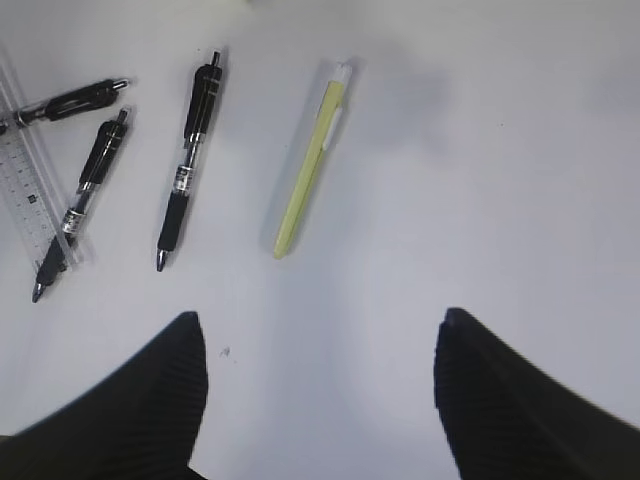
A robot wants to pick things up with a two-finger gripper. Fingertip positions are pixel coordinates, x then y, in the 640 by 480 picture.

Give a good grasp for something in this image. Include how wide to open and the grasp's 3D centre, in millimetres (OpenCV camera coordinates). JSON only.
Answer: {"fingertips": [[288, 157], [335, 173]], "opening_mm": 32, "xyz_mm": [-6, -36, 312]}

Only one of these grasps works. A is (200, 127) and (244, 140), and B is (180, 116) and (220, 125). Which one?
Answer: B

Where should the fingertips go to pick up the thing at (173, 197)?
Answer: [[166, 159], [213, 171]]

